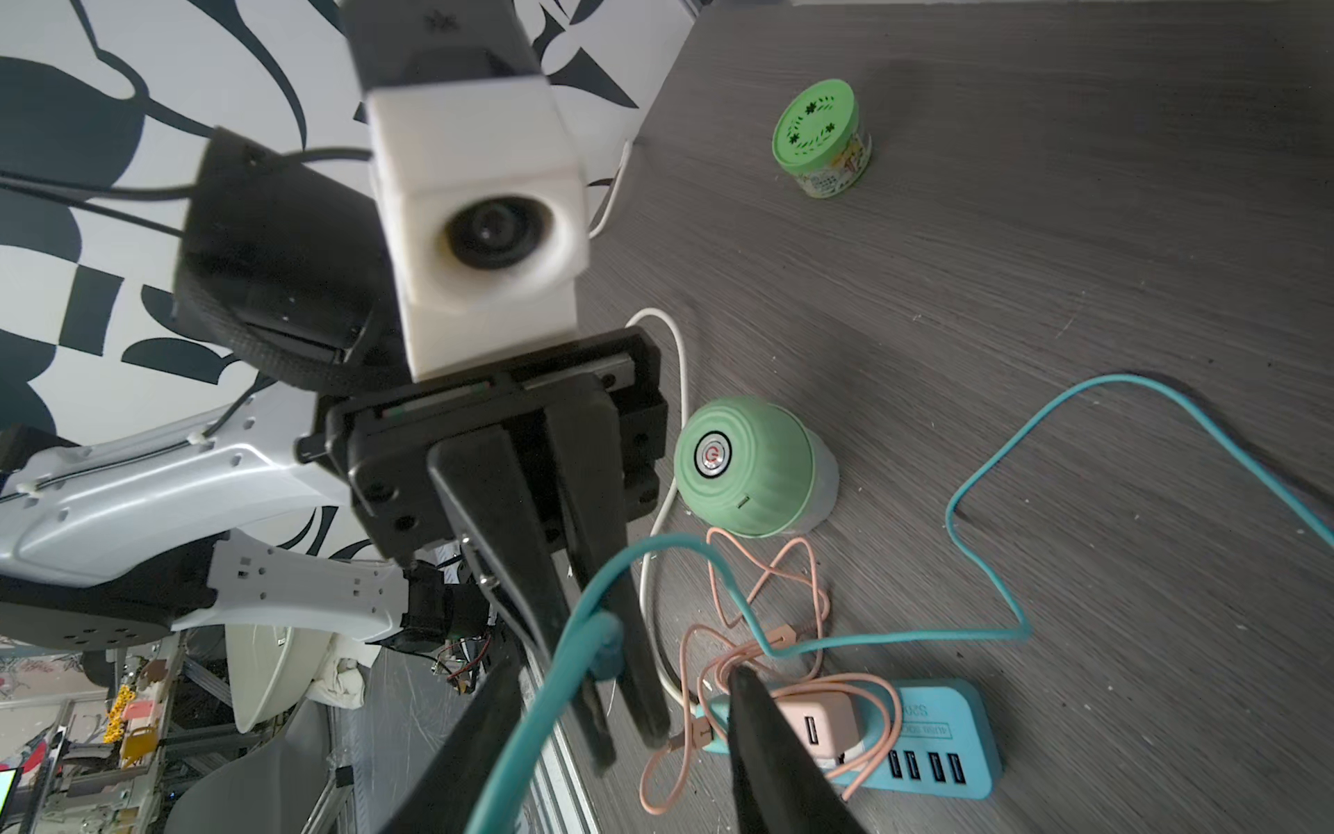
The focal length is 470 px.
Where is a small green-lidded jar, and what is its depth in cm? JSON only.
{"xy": [822, 140], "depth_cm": 36.5}
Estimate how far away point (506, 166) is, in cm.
7.2
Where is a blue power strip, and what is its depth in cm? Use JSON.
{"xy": [942, 759], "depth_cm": 25.2}
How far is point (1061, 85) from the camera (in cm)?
31.1
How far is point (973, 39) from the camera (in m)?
0.36
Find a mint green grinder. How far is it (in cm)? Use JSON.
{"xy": [757, 470], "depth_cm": 27.9}
